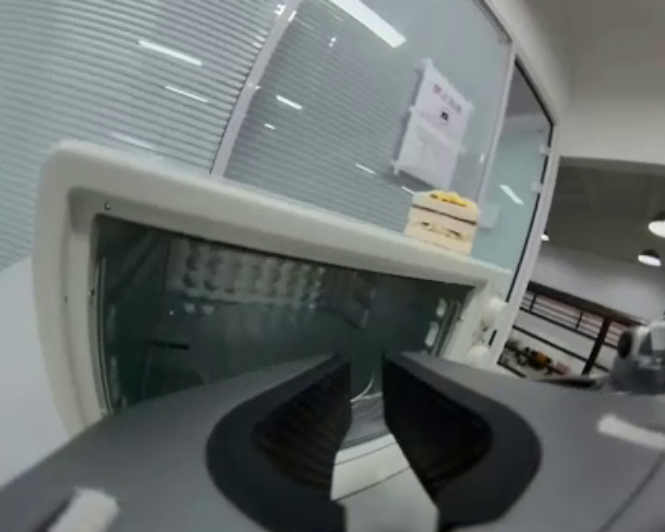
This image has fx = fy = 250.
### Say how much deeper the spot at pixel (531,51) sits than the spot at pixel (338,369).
32.3 inches

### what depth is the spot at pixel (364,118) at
27.5 inches

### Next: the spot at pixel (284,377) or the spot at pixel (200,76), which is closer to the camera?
The spot at pixel (284,377)

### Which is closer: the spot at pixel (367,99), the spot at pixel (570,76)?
The spot at pixel (367,99)

